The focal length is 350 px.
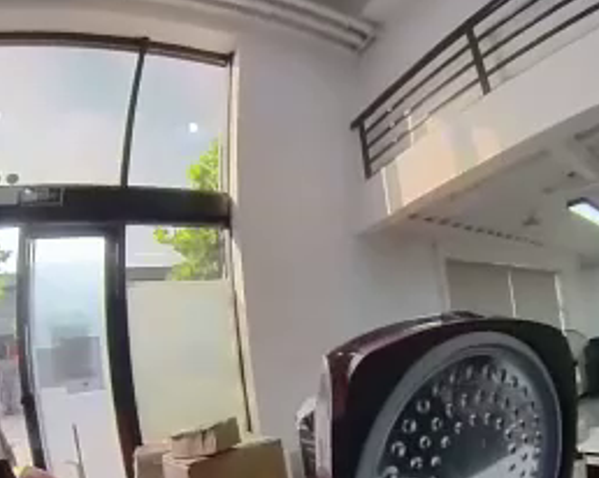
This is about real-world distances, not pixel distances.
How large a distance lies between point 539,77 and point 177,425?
11.813 ft

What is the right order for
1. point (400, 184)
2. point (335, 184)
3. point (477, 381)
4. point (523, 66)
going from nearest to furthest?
point (477, 381) → point (523, 66) → point (400, 184) → point (335, 184)

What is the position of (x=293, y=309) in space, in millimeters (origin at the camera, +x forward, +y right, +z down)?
(3059, -62, 608)

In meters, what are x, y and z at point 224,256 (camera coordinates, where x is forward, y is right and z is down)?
(3.279, -0.680, 0.146)

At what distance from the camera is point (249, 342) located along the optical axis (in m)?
2.811

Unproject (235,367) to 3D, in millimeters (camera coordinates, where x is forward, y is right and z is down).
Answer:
(2941, -584, 1079)

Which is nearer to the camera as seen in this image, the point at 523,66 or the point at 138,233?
the point at 523,66

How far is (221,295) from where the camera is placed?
313.4 cm

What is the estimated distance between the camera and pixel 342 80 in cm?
423.3

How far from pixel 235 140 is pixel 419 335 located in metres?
3.414

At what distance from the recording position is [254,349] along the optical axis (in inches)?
110.56

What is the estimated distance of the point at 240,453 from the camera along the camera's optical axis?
60.32 inches

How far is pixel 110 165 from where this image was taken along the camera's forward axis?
10.291 feet

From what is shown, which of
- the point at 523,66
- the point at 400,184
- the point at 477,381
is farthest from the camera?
the point at 400,184

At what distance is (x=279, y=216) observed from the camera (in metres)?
3.315

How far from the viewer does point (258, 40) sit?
12.891 feet

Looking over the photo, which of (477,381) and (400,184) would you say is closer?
(477,381)

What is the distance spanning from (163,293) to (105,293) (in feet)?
1.515

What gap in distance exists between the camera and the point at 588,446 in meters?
1.266

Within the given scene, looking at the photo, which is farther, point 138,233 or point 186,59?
point 186,59

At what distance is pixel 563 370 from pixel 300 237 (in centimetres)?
309.8

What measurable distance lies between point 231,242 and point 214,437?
1.963m

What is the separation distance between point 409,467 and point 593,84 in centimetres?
229.2
